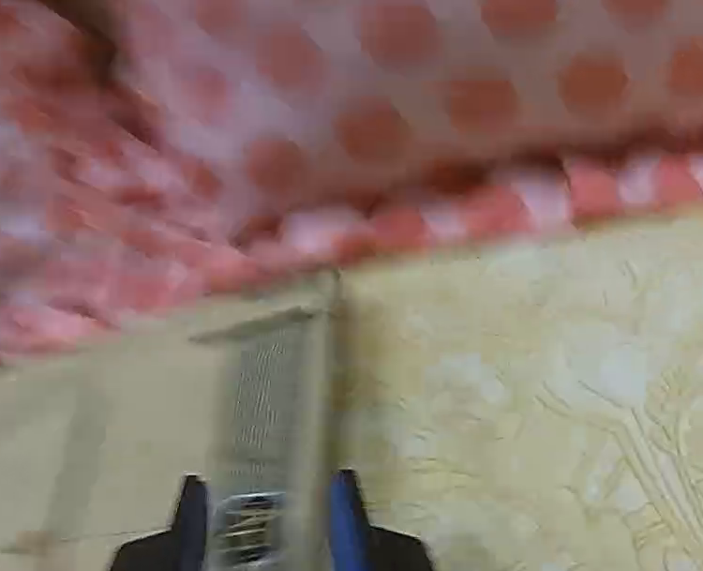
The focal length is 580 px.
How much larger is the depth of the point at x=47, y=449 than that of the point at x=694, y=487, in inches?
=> The point at x=47, y=449 sits deeper in the scene than the point at x=694, y=487, by 3.3 inches.
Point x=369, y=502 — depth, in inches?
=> Point x=369, y=502 has a depth from the camera of 6.5 inches.
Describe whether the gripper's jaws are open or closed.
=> The gripper's jaws are open, with a gap between them.
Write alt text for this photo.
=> A blurry gripper's-eye view of a beige panel with a ridged grey strip, beside a pale yellow patterned surface and pink polka-dot fabric.
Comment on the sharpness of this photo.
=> Blurry, with visible motion blur.
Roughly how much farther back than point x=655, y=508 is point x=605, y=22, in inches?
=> The offset in depth of point x=605, y=22 relative to point x=655, y=508 is 2.3 inches.
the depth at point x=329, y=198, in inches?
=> The camera sees point x=329, y=198 at a depth of 10.1 inches.
